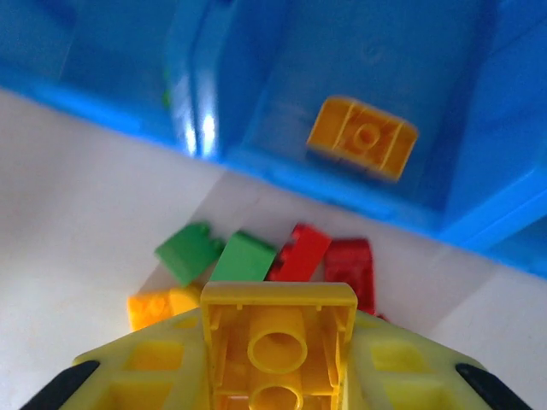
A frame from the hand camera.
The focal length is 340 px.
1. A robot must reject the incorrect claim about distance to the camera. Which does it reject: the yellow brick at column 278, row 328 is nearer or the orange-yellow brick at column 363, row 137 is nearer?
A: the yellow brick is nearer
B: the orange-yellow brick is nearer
B
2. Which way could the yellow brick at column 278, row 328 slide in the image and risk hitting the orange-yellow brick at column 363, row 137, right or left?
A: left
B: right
B
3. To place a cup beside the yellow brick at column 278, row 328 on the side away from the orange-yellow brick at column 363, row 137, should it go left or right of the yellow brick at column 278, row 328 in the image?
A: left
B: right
A
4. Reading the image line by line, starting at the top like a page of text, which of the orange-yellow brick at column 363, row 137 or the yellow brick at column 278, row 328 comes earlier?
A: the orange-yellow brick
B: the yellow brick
A
